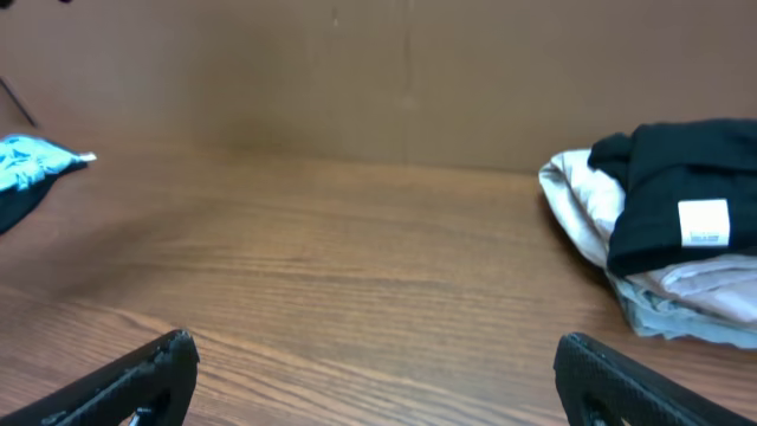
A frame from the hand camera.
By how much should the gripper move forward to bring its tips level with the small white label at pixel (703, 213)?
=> 175 mm
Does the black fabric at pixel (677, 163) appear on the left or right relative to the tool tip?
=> right
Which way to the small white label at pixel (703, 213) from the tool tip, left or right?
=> right
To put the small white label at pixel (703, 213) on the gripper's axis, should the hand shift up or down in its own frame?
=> down
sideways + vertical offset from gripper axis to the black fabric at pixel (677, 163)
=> 255 mm right and 26 mm down
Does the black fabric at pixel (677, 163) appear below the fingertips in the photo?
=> no
